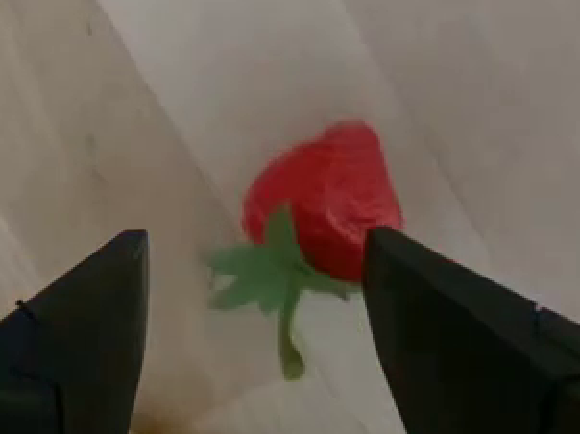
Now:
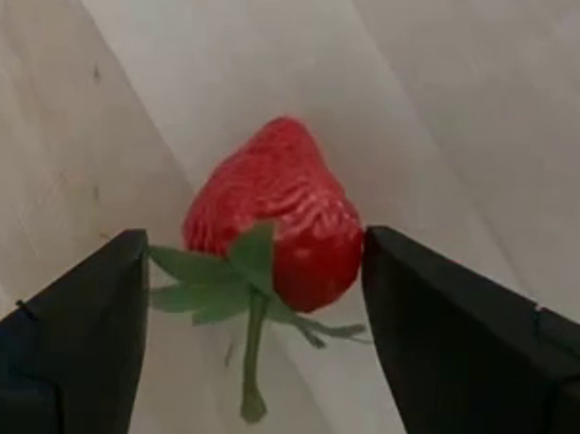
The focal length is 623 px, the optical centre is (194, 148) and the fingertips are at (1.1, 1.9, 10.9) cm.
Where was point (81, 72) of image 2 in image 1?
[75, 27]
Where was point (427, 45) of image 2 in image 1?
[390, 8]
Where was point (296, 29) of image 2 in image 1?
out of view
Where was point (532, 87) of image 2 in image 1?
[481, 43]
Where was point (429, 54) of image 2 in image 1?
[391, 16]
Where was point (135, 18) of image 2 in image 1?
out of view
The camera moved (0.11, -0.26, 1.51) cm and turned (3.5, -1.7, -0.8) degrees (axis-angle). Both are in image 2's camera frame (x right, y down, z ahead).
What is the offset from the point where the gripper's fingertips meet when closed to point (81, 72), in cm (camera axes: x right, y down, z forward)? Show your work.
Same point in image 1: (75, 27)
Lens distortion: small
Without the rotation = (75, 27) rotated by (-3.5, 1.7, 0.8) degrees = (97, 65)
Parallax in x = 97 − 81 = 16 px
Pixels from centre = 97 − 194 = -97 px
Depth = (focal length × move right − pixels from centre × move ahead) ÷ parallax = (623 × 0.11 − (-97) × 1.51) ÷ 16 = (68.53 − (-146.47)) ÷ 16 = 215 ÷ 16 = 13.4 cm
Right of the camera = (x − centre x) × depth ÷ focal length = (81 − 194) × 13.4 ÷ 623 = -2.4 cm
Down from the camera = (y − centre y) × depth ÷ focal length = (72 − 148) × 13.4 ÷ 623 = -1.6 cm
Offset = (right, down, depth) − fingertips = (-2.4, -1.6, 13.4) − (1.1, 1.9, 10.9) = (-3.5, -3.5, 2.5) cm
Between the fingers? no
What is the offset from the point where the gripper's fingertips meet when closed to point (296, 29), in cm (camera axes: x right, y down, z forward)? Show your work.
Same point in image 1: out of view, so can't triangulate
Depth ≈ 12.5 cm
Right of the camera = (x − centre x) × depth ÷ focal length = (296 − 194) × 12.5 ÷ 623 = 2.0 cm
Down from the camera = (y − centre y) × depth ÷ focal length = (29 − 148) × 12.5 ÷ 623 = -2.4 cm
Offset = (right, down, depth) − fingertips = (2.0, -2.4, 12.5) − (1.1, 1.9, 10.9) = (0.9, -4.3, 1.6) cm
Between the fingers? no
